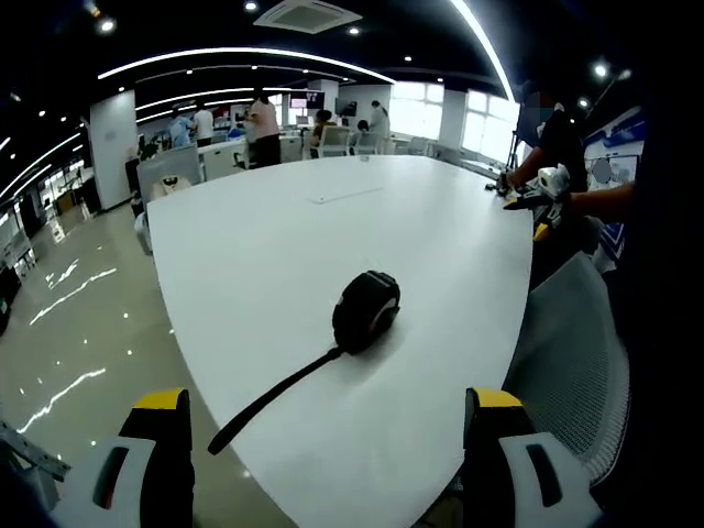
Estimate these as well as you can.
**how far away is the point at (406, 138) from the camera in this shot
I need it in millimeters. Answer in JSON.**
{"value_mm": 5200}

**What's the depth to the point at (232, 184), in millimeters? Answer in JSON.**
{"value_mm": 843}

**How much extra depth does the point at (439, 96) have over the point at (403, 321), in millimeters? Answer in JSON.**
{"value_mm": 3789}

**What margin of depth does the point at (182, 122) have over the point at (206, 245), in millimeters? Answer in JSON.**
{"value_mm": 3042}

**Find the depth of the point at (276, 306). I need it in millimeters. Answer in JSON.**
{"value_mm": 327}

